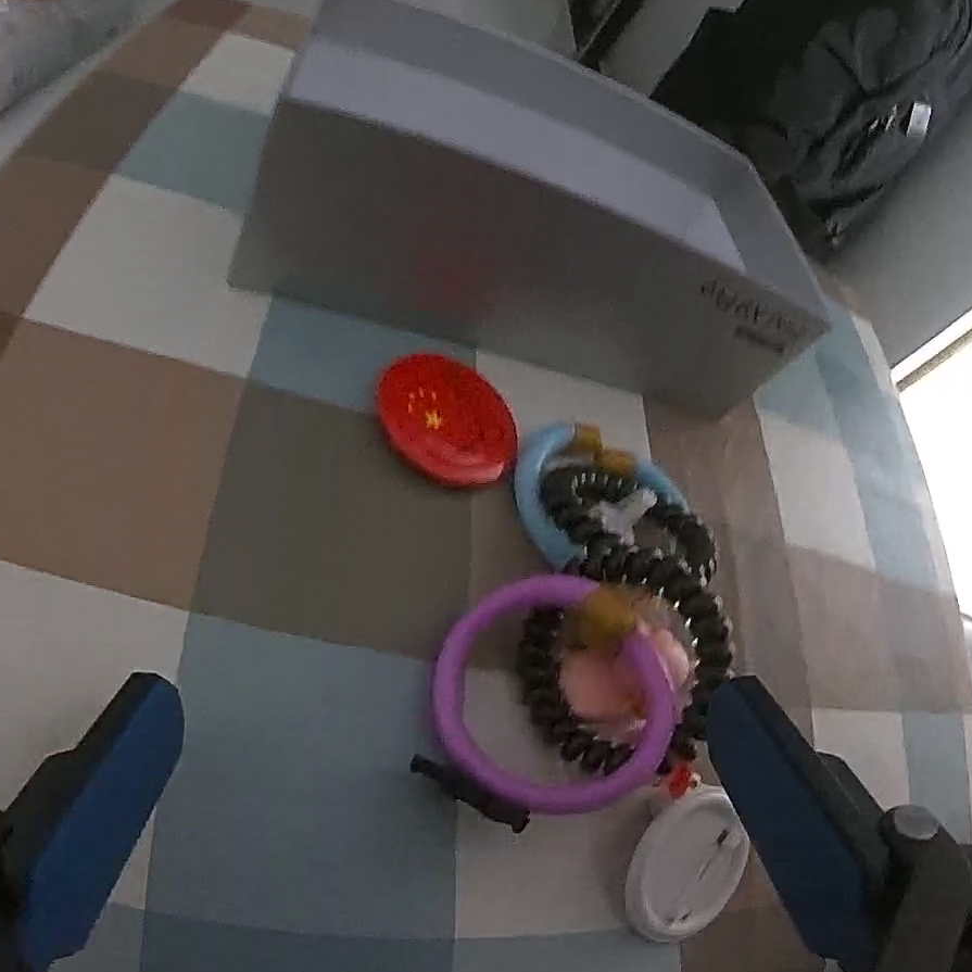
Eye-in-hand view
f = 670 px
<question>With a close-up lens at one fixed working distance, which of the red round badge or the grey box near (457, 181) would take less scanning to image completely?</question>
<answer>The red round badge.</answer>
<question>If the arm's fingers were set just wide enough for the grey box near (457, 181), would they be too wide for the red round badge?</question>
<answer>Yes.</answer>
